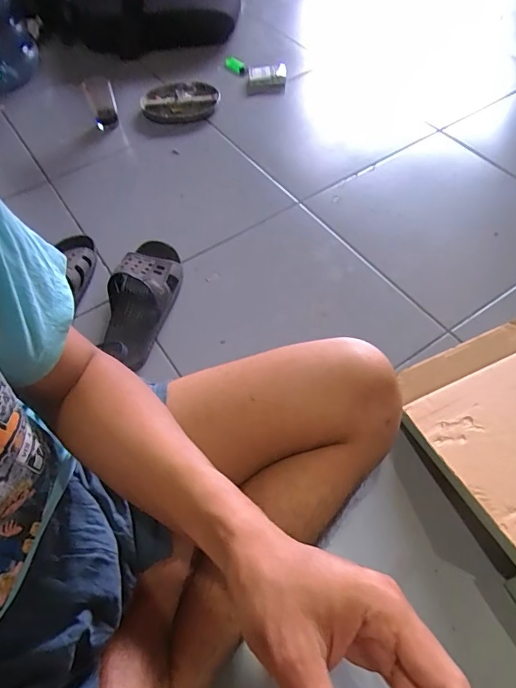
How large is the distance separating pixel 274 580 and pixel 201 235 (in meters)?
0.84

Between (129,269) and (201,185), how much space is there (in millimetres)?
348

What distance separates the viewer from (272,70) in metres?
1.12

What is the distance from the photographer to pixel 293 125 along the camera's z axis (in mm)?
1120

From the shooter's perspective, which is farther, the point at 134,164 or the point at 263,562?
the point at 134,164

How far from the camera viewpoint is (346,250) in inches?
32.86

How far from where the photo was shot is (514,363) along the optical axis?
27.17 inches

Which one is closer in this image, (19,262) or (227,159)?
(19,262)

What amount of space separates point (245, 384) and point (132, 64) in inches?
47.69

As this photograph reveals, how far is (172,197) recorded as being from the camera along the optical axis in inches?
39.86

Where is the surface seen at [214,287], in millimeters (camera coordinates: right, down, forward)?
(-79, -104, 823)

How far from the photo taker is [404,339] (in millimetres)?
724

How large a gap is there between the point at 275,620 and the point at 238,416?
260mm

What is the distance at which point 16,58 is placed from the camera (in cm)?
118.5

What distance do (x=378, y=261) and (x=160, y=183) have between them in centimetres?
53.6

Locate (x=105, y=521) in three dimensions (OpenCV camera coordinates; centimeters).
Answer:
(-14.9, 17.4, 44.0)

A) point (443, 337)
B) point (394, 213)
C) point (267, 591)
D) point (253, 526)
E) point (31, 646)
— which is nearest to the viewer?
point (267, 591)

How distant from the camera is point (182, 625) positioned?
46.1 centimetres

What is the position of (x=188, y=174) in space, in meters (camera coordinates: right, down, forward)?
(-0.158, -0.384, 1.019)

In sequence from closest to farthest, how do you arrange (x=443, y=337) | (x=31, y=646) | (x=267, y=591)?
(x=267, y=591) < (x=31, y=646) < (x=443, y=337)

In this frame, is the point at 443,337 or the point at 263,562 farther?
the point at 443,337

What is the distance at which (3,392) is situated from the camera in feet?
0.96
